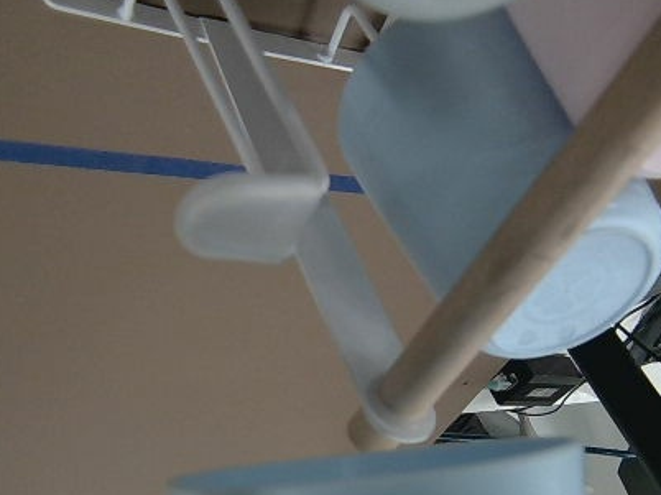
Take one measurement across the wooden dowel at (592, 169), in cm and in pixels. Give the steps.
Real span ≈ 1.2 cm
Endpoints: (565, 146), (618, 191)
Apparent span = √((618 - 565)² + (191 - 146)²) = 70 px
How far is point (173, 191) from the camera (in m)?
0.333
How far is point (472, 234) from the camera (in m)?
0.182
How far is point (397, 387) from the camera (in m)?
0.176
